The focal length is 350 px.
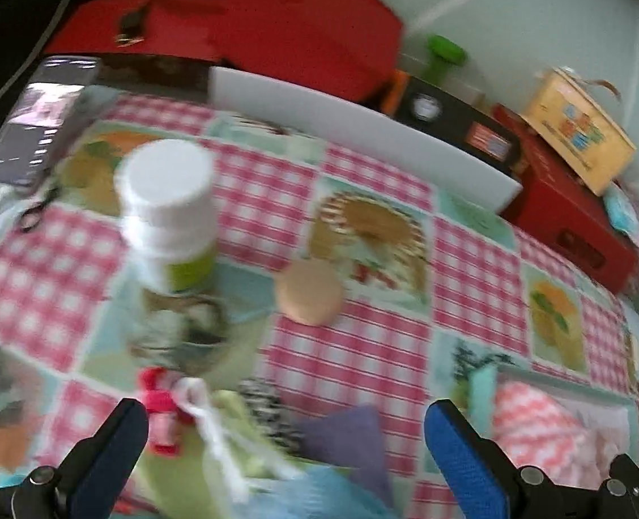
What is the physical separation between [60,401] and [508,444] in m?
0.300

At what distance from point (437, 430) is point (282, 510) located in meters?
0.062

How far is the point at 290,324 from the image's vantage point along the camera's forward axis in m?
0.235

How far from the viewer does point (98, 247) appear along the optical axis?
0.224 metres

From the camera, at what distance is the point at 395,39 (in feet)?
1.354

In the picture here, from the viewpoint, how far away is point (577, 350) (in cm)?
30.9

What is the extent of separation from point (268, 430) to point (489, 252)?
11.37 inches

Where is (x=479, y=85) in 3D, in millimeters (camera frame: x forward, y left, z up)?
(560, -311, 342)

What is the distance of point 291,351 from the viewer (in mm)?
224

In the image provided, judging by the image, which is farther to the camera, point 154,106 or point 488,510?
point 154,106

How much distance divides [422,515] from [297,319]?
0.163 meters

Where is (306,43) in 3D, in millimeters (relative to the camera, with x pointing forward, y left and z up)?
(323, 8, 234)

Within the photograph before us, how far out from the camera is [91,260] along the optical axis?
0.216 m

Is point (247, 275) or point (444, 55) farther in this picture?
point (444, 55)

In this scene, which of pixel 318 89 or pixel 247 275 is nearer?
pixel 247 275

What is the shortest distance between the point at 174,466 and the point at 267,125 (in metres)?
0.316

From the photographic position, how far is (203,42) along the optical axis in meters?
0.355

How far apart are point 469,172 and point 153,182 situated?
0.360 meters

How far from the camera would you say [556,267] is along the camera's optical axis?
37.1 centimetres

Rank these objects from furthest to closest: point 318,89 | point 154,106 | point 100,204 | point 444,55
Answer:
point 444,55 > point 318,89 > point 154,106 > point 100,204

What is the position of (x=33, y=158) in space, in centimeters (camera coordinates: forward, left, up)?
(22.9, 25.3, 10.4)

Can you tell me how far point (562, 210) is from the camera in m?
0.429

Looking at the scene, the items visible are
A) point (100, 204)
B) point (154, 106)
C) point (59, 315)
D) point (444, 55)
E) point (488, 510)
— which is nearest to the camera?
point (488, 510)
